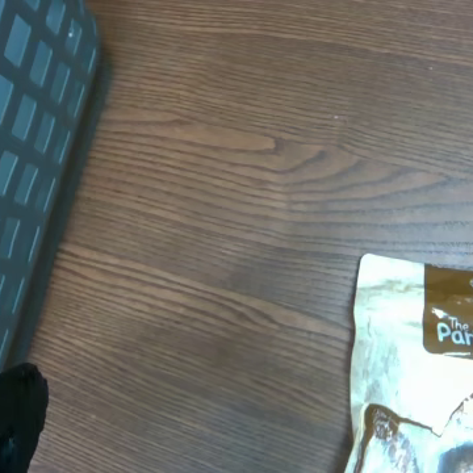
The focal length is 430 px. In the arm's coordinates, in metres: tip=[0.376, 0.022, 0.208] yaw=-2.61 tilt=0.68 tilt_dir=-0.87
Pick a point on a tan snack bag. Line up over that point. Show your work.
Tan snack bag: at (452, 323)
Spot straight below the gripper: (305, 348)
Offset right in the image ≈ 0.098 m
Offset up in the image ≈ 0.018 m
Image right, in the arm's axes = (cos(yaw), sin(yaw)) = (cos(-2.61), sin(-2.61)) = (-0.862, -0.507)
Image up, in the arm's axes = (-sin(yaw), cos(yaw)) = (0.507, -0.862)
Move = offset right * image right + offset up * image up = 0.098 * (-0.862, -0.507) + 0.018 * (0.507, -0.862) = (-0.075, -0.065) m
Target = tip + move = (0.376, 0.022) + (-0.075, -0.065) = (0.301, -0.043) m
Length of the move = sqrt((-0.075)^2 + (-0.065)^2) = 0.099 m
Lined up to begin with (within 0.02 m)? 0.099 >= 0.02, so no
